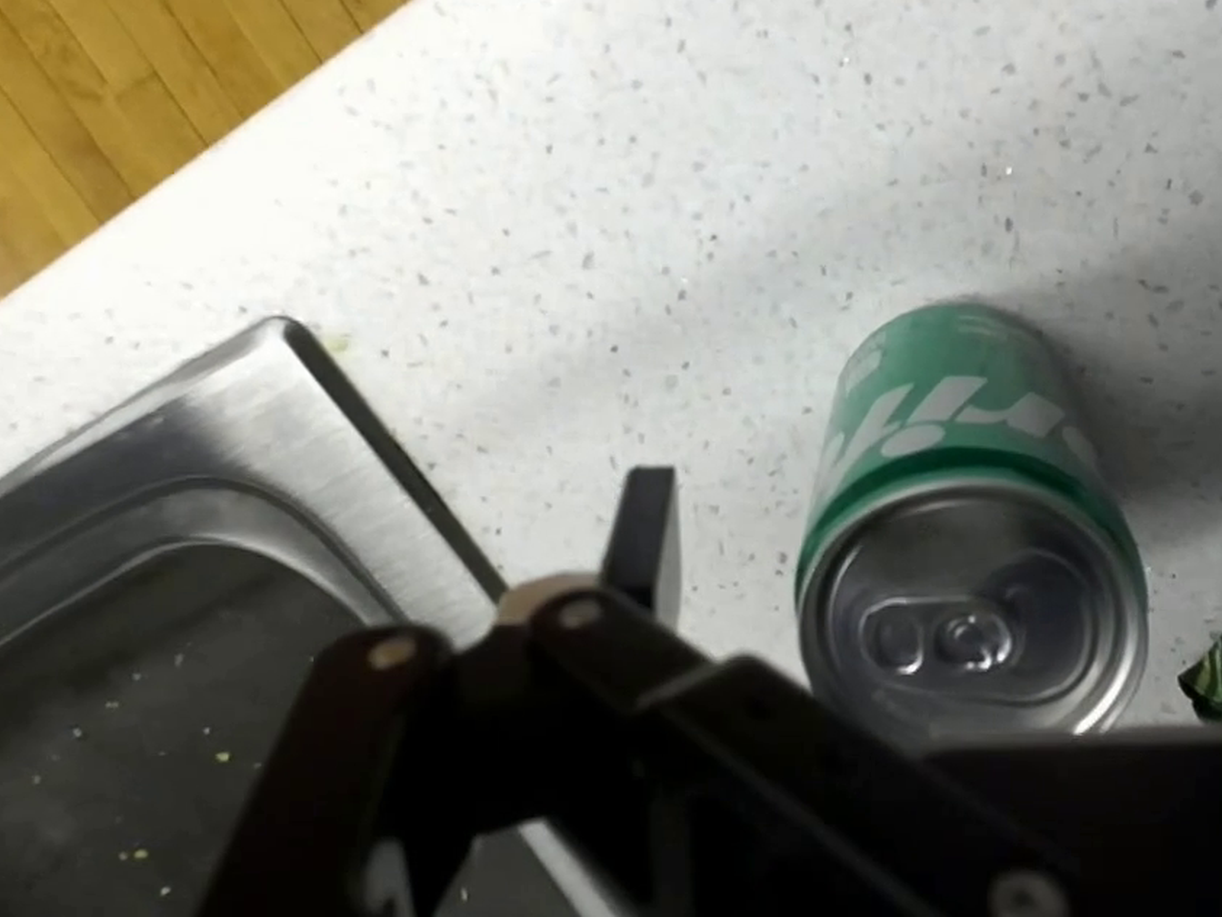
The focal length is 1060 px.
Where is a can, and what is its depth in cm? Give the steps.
Location: (970, 585)
Endpoints: (804, 539), (1117, 506)
Size in the image = sqrt((1117 - 804)^2 + (539 - 506)^2) = 315 px
Actual size ≈ 5.1 cm
Distance from the camera = focal length * actual size / size in the image = 1060 * 5.1 / 315 = 17.2 cm
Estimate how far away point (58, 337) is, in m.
0.284
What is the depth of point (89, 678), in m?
0.372
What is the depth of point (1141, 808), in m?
0.089
